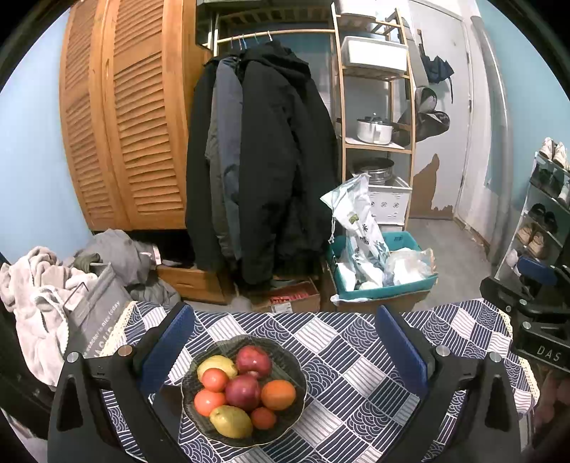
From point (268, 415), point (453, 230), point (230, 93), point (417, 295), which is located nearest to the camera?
point (268, 415)

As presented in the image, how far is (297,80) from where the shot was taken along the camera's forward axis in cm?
58.6

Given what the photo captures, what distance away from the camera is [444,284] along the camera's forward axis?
1012mm

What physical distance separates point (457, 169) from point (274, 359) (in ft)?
6.414

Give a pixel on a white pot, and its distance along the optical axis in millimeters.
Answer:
(374, 131), 721 millimeters

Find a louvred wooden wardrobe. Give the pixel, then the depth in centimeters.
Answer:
(124, 117), 54.7 centimeters

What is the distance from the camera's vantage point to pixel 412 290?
1.961 feet

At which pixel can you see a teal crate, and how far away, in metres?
(385, 285), 0.630 metres

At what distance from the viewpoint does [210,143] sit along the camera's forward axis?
0.558 metres

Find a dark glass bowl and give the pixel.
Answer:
[297,367]

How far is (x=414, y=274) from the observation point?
62.3cm

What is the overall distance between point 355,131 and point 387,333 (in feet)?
3.405

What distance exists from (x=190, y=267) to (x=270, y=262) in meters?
0.442

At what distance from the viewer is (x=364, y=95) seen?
2.807 feet

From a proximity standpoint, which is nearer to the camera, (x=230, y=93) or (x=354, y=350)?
(x=354, y=350)

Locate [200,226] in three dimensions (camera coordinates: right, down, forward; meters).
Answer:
(-0.267, -0.017, 0.659)

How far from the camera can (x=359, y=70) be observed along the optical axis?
654 millimetres

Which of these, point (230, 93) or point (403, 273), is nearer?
point (230, 93)

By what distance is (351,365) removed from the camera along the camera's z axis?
0.367m

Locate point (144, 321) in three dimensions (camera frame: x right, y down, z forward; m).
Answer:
(-0.383, 0.240, 0.469)

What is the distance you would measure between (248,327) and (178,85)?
714 mm

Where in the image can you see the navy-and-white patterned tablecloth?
[349,377]
